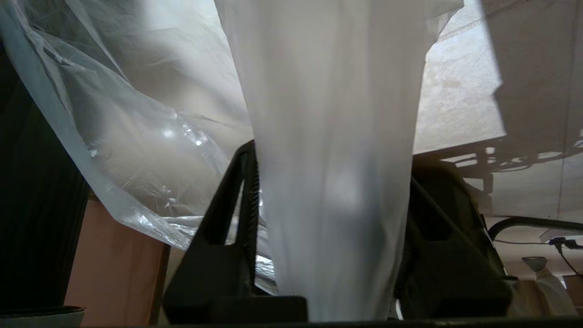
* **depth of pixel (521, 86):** 37.5 cm
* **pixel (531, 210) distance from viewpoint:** 87.5 cm
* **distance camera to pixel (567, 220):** 94.8 cm
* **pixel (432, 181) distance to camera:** 61.5 cm
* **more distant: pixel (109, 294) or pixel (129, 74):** pixel (109, 294)
